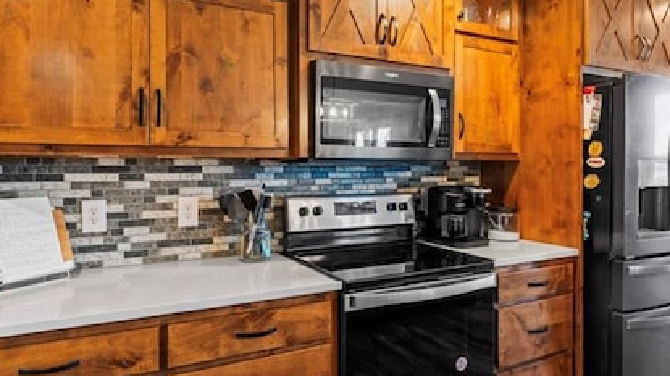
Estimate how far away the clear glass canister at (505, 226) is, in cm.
256.6
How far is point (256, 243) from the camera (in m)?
1.984
